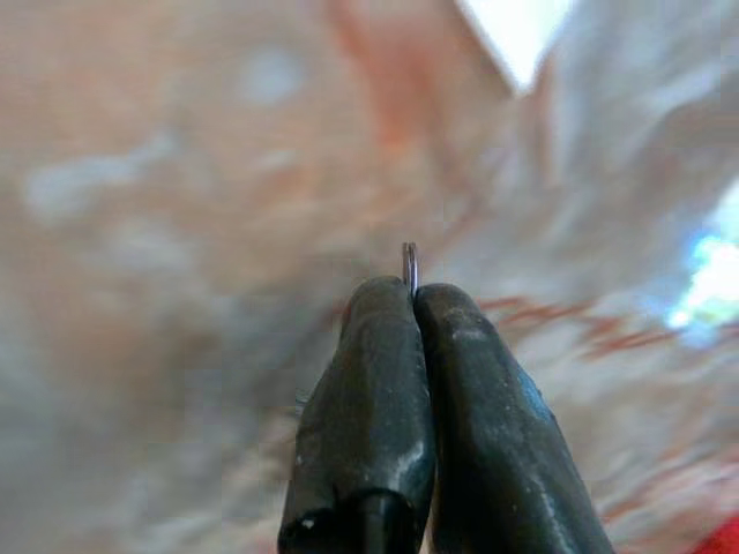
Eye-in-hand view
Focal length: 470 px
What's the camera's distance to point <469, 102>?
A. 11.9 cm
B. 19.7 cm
A.
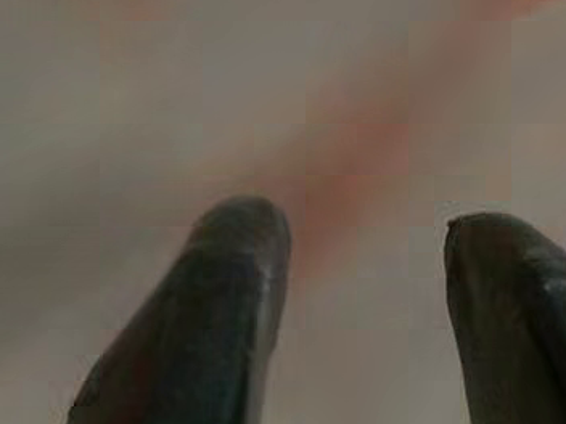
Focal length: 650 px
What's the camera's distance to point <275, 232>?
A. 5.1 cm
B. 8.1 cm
B.
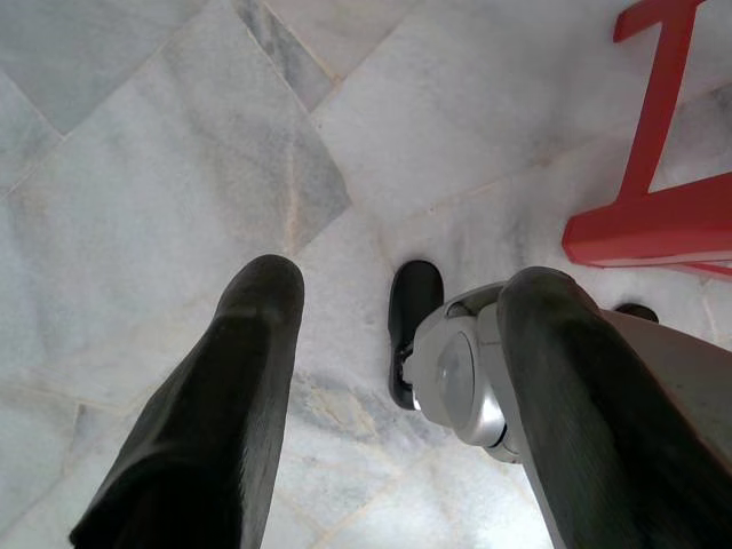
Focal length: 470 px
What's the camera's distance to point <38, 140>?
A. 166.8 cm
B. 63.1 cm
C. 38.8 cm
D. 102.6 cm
B.
